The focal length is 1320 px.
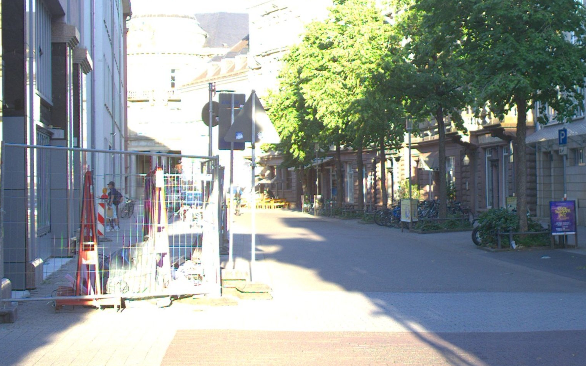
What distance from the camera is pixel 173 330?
14.3 meters

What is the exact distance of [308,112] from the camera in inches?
3044

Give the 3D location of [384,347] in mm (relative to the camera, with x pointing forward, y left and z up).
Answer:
(12909, -900, -1597)

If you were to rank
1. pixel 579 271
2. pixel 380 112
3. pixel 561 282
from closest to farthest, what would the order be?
pixel 561 282
pixel 579 271
pixel 380 112

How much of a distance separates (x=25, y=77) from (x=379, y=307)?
7225mm

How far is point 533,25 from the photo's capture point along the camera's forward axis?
33.8 metres

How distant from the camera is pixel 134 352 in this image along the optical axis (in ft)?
41.0

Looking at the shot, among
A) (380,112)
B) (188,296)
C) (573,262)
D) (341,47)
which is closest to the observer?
(188,296)

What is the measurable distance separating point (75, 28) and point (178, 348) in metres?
20.0

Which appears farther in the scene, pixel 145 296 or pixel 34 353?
pixel 145 296

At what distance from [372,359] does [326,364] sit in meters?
0.55

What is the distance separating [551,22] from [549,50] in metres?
3.38

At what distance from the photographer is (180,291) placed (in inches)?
678

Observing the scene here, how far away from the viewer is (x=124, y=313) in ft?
53.7

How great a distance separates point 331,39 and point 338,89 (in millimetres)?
7578

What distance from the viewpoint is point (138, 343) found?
1298cm

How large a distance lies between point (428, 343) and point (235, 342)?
198 cm

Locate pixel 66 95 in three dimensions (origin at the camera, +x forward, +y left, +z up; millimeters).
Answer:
(31483, 5401, 2076)

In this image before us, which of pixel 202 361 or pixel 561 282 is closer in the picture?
pixel 202 361

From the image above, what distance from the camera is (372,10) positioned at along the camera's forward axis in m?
62.7

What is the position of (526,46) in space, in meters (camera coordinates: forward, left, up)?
(34.21, -6.09, 3.53)

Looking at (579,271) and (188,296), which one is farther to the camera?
(579,271)

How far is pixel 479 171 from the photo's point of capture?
67.2 meters
